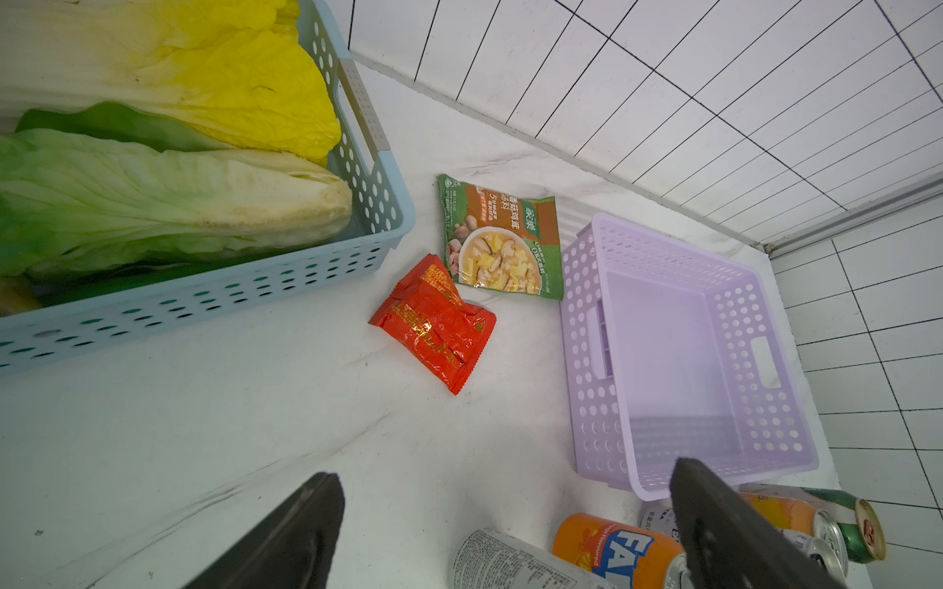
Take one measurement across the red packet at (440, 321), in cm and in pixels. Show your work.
Real size ~ 9.8 cm
Endpoints: (397, 284), (480, 354)
Apparent size = sqrt((480 - 397)**2 + (354 - 284)**2) = 109 px
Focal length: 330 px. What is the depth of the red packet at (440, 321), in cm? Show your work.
Depth = focal length * real size / apparent size = 330 * 9.8 / 109 = 29.7 cm
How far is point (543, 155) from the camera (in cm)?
47.9
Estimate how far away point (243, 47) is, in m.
0.206
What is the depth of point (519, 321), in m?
0.363
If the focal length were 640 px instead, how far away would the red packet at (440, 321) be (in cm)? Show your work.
Depth = focal length * real size / apparent size = 640 * 9.8 / 109 = 57.5 cm
